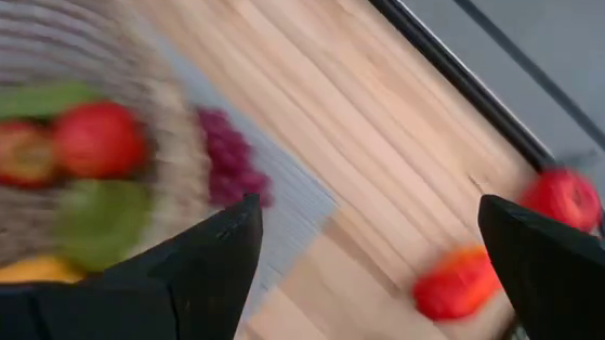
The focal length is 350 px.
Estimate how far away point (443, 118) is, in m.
0.477
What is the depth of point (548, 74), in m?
1.657
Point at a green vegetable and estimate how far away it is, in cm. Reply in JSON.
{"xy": [104, 205], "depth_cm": 31.5}
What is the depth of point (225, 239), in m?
0.077
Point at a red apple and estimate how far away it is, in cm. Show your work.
Position in the image: (27, 157)
Opposite edges: (28, 121), (28, 187)
Apparent span = 187 - 121 = 66 px
True span ≈ 6.2 cm
Distance from the camera = focal length * true span / apparent span = 350 * 6.2 / 66 = 32.9 cm
